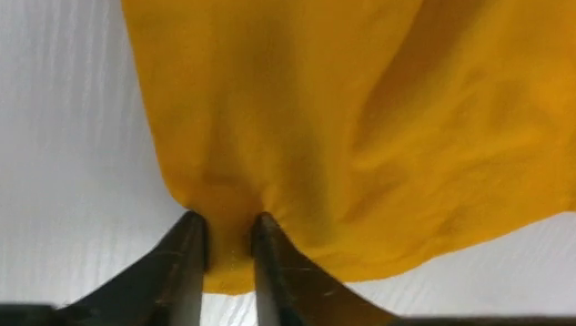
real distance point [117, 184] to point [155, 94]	0.031 meters.
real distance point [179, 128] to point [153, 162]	0.014 meters.
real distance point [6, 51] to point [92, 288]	0.080 meters.
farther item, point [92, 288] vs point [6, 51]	Point [92, 288].
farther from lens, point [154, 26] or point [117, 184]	Point [117, 184].
